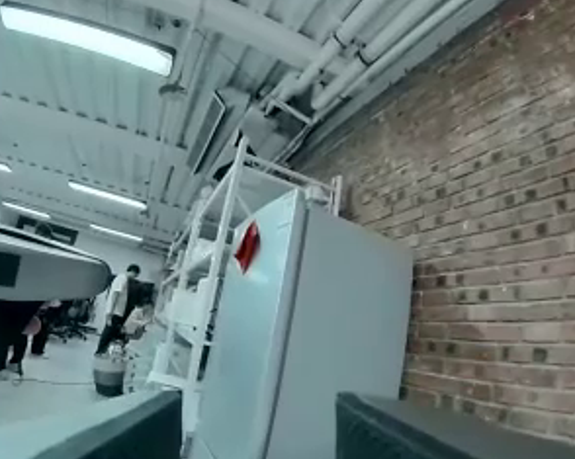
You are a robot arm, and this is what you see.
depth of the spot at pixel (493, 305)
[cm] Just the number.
82
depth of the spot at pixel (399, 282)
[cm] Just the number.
102
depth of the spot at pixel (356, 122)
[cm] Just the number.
185
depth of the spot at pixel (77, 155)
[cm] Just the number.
351
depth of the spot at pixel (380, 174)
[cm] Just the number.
151
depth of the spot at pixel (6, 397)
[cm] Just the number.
164
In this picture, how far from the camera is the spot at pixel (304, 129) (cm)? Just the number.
209
